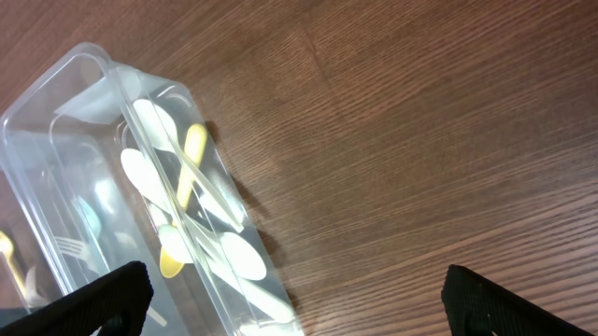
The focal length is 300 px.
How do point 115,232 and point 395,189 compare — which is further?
point 115,232

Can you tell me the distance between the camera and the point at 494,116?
0.726 ft

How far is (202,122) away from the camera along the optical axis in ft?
0.980

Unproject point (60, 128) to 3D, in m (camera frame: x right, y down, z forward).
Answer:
(-0.233, -0.038, 0.296)

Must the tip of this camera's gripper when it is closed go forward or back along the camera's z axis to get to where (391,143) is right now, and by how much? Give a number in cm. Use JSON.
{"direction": "forward", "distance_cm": 15.1}

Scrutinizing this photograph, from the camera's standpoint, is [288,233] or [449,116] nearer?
[449,116]

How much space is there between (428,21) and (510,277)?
20.6cm

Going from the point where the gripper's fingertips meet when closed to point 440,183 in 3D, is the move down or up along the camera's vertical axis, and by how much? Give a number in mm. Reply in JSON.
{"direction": "up", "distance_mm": 22}

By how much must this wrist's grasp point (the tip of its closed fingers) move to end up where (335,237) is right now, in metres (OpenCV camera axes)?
(0.036, 0.028, 0.175)

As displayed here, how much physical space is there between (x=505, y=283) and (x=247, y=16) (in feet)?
1.011

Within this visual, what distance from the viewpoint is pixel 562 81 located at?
207mm

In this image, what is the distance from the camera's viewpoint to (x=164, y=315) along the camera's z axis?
34.4 cm

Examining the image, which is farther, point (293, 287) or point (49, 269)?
point (49, 269)

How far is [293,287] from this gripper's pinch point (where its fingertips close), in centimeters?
21.0

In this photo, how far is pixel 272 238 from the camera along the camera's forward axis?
290 millimetres

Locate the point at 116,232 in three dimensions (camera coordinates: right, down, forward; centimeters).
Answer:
(-21.0, 7.7, 35.1)

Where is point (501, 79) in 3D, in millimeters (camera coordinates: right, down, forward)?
(148, -63, 217)

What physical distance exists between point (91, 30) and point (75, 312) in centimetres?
36.6

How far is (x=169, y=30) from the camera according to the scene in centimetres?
29.8

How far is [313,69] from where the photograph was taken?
0.849ft

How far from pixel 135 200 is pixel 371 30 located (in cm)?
29.5

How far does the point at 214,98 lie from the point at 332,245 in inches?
6.98

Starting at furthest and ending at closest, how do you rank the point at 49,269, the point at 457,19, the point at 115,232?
the point at 49,269
the point at 115,232
the point at 457,19

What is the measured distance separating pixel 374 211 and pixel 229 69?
184 mm

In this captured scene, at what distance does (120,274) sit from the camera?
0.080 meters

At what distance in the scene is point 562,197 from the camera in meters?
0.214

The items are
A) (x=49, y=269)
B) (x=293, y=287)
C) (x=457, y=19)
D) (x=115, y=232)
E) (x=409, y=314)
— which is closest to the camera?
(x=457, y=19)
